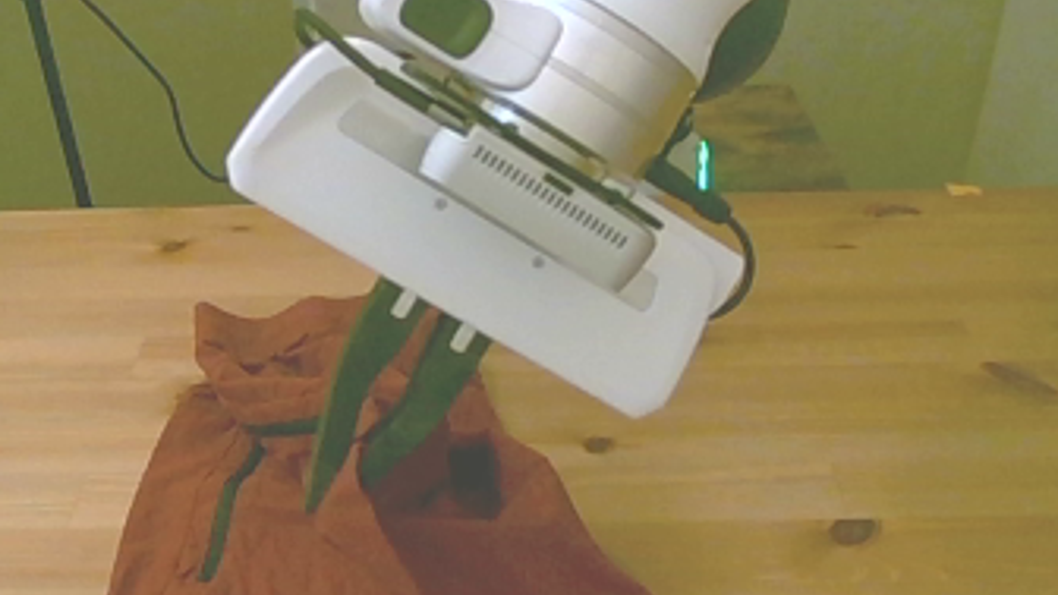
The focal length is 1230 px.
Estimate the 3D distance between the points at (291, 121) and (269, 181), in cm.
2.4
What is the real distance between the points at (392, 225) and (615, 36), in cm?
10.9
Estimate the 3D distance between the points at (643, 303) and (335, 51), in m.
0.157
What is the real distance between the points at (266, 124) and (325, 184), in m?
0.031
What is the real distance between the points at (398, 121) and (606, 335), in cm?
11.9
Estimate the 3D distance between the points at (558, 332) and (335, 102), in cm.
12.6
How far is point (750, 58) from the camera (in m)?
0.570
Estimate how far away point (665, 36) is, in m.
0.450
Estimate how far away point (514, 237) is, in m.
0.479
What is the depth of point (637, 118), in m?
0.457
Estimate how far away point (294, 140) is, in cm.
45.9
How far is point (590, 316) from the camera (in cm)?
48.9
